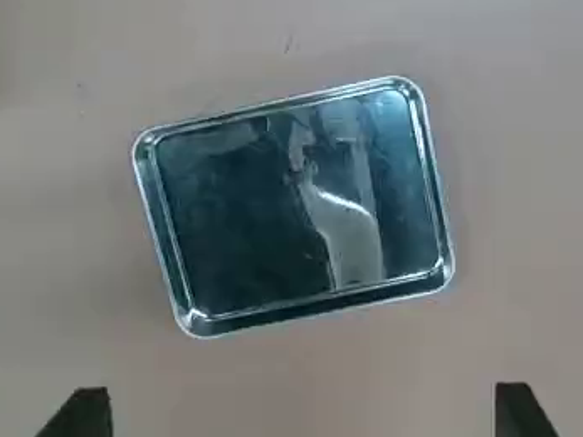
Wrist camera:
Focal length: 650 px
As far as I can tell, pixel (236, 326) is 635 millimetres from the camera.
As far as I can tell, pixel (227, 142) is 589 millimetres from the camera.
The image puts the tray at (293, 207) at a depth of 600 millimetres.
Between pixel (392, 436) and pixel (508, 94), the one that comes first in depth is pixel (508, 94).
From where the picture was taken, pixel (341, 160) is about 586 millimetres away.
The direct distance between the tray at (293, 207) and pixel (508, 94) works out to 220 millimetres.
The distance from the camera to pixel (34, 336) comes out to 663 millimetres.
